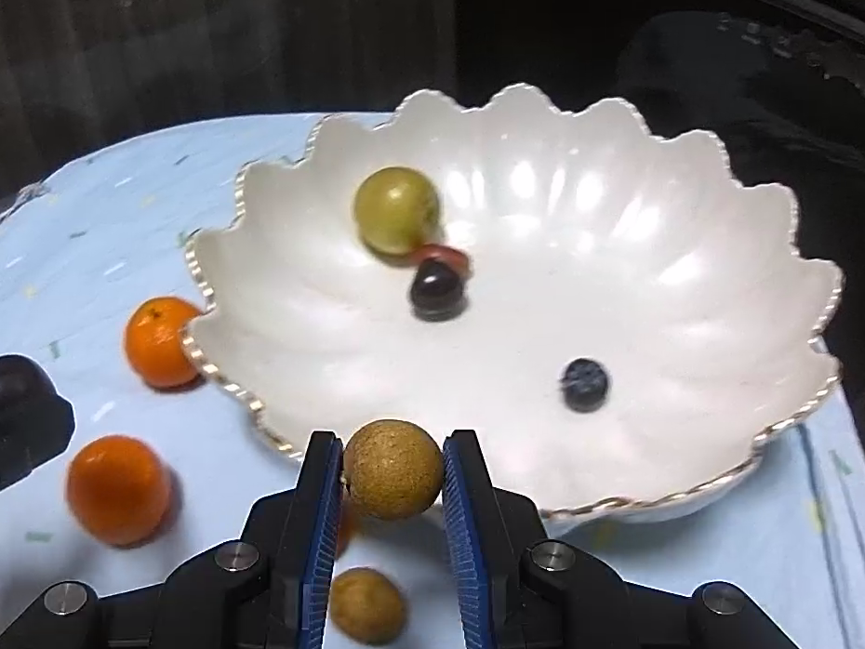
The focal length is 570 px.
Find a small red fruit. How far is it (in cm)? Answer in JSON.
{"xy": [446, 258], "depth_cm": 29.2}
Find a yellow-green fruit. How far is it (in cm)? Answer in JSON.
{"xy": [395, 211], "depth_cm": 29.4}
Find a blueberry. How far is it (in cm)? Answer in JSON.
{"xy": [584, 385], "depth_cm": 22.5}
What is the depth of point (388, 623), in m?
0.164
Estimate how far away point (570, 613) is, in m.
0.063
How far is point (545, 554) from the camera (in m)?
0.076
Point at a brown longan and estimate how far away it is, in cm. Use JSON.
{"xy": [391, 469], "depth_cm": 10.7}
